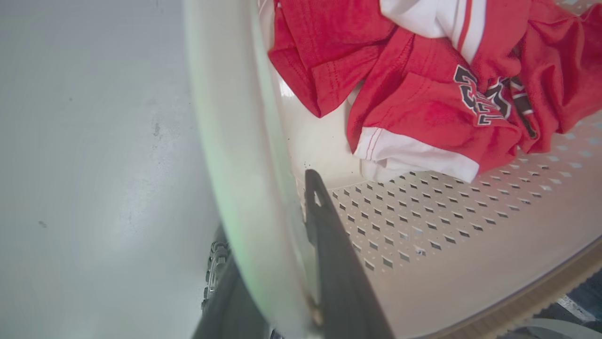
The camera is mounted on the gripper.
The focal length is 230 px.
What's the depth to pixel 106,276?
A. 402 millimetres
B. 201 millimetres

A

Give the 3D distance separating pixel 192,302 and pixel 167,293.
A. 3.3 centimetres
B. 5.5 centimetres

B

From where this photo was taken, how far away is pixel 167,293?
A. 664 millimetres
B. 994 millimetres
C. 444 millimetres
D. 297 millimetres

C

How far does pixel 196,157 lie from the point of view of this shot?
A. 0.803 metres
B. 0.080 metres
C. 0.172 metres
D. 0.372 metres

D

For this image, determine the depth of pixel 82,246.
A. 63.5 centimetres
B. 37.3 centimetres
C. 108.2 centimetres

B

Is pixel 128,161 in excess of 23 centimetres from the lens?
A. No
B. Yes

B

